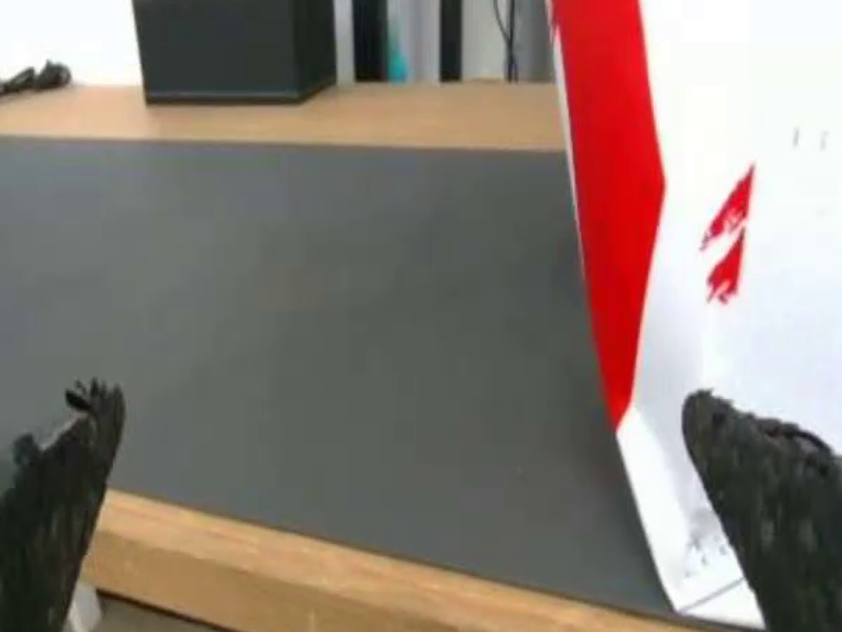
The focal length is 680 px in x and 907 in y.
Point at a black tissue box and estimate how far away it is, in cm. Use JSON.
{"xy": [219, 42], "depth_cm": 73.1}
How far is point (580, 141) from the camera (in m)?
0.21
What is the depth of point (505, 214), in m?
0.44
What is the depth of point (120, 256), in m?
0.42
